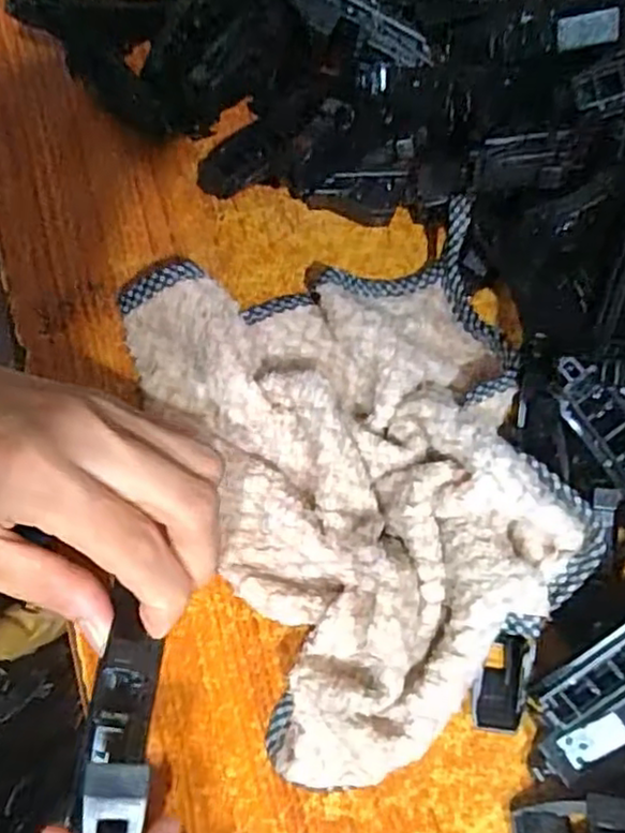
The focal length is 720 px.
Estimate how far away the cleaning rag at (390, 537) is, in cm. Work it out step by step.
Opposite edges: (185, 260), (368, 787)
Physical size ≈ 18.9 cm
Size in pixels = √((368 − 185)² + (787 − 260)²) = 558 px
Distance = focal length × physical size / size in pixels = 720 × 18.9 / 558 = 24.4 cm
